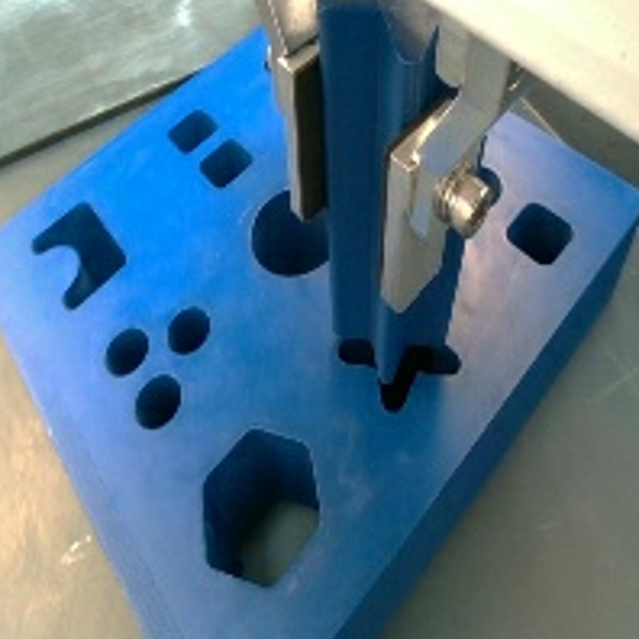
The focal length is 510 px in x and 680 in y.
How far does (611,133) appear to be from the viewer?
10.91 inches

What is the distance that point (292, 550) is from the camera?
0.696 feet

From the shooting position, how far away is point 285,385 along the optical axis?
0.19m

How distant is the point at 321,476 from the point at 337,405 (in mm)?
22

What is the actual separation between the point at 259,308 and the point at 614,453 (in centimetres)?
16.0

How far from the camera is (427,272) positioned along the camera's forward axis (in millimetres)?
135

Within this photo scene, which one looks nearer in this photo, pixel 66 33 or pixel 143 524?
pixel 143 524

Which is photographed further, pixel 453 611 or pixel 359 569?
pixel 453 611

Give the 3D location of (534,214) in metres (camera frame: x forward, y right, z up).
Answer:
(0.219, 0.095, 0.035)

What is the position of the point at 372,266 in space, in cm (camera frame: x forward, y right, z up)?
(15.9, 1.7, 1.3)

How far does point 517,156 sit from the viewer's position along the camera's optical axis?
23.1cm

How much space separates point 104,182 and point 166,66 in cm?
14.8

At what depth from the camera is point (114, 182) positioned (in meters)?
0.27

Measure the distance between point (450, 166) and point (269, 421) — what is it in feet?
0.35

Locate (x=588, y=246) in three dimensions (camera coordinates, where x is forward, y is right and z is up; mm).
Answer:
(201, 110, 22)

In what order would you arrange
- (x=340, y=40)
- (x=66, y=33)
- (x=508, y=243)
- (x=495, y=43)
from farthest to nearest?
(x=66, y=33), (x=508, y=243), (x=340, y=40), (x=495, y=43)

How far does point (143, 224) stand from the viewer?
24.7cm

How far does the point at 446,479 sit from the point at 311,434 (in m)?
0.05

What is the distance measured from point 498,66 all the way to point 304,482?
0.14m

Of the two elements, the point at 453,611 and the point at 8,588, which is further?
the point at 8,588

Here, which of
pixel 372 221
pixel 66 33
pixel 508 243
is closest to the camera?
pixel 372 221

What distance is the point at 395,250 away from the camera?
12.7 cm

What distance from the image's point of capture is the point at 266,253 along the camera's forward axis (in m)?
0.25
